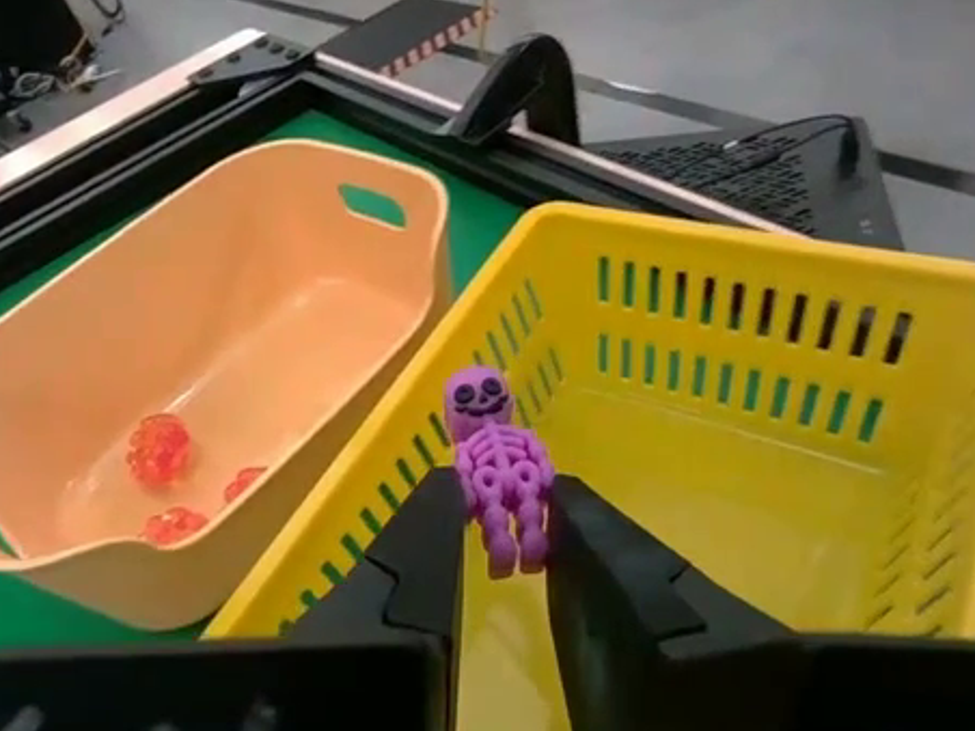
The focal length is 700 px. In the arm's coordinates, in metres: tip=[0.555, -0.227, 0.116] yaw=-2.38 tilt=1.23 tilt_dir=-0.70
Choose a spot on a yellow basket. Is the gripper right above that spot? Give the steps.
Yellow basket: at (775, 384)
Where the gripper would land: (506, 504)
Offset right in the image ≈ 0.063 m
Offset up in the image ≈ 0.067 m
Image right, in the arm's axes = (cos(yaw), sin(yaw)) = (cos(-2.38), sin(-2.38)) = (-0.724, -0.690)
Image up, in the arm's axes = (-sin(yaw), cos(yaw)) = (0.690, -0.724)
Move = offset right × image right + offset up × image up = 0.063 × (-0.724, -0.690) + 0.067 × (0.690, -0.724) = (0.001, -0.092) m
Goal = tip + move = (0.555, -0.227) + (0.001, -0.092) = (0.556, -0.319) m
Distance to move = √(0.001² + (-0.092)²) = 0.092 m
Lined up (within 0.02 m)? 0.092 ≥ 0.02, so no
